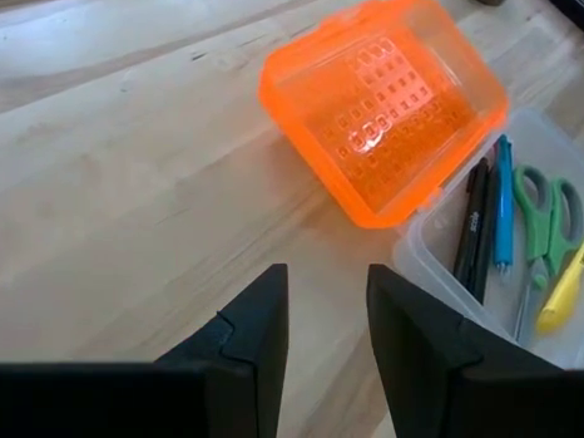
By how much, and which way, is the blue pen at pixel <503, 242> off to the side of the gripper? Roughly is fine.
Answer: right by 14 centimeters
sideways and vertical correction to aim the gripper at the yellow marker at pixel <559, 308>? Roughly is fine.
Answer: right by 18 centimeters, then down by 10 centimeters
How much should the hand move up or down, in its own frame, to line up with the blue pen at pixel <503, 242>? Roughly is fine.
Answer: down by 6 centimeters
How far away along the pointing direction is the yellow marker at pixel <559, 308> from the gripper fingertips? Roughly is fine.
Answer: 15 centimeters
